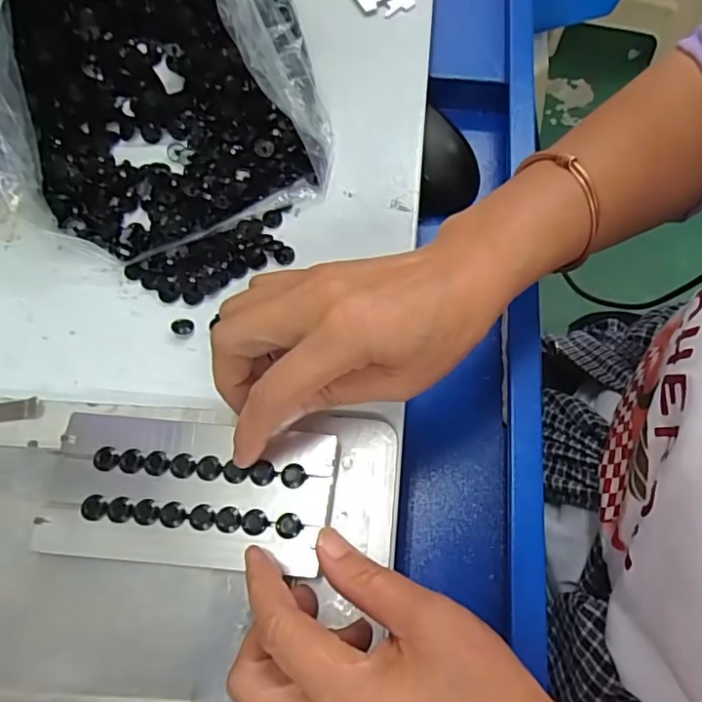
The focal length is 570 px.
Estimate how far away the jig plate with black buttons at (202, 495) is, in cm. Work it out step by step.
Opposite edges: (51, 481), (331, 508)
Actual size ≈ 12.6 cm
Apparent size = √((331 - 51)² + (508 - 481)²) = 281 px
Depth = focal length · actual size / apparent size = 570 · 12.6 / 281 = 25.6 cm
